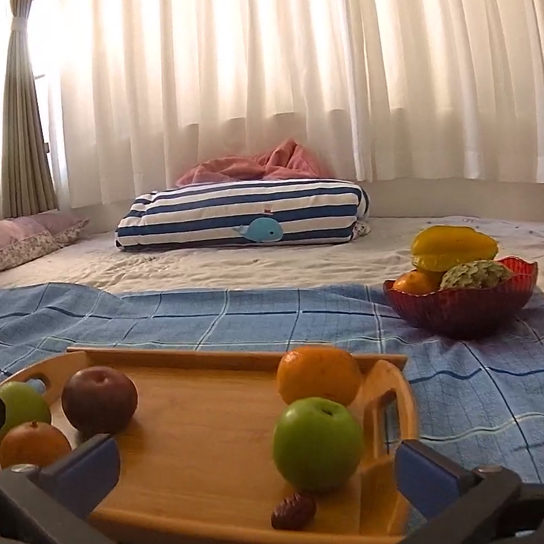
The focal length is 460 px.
Ignore everything else; how wide is the green fruit located at (316, 447)? Measure in mm. Just the number.
56
What's the z-distance of the orange located at (309, 372) from the camera? Measure in mm. Just the number.
346
distance from camera to the blue checked cloth located at (537, 399)? Measure in mm. Just the number.
357
closer to camera: the green fruit located at (316, 447) or the striped pillow located at (238, 212)?
green fruit
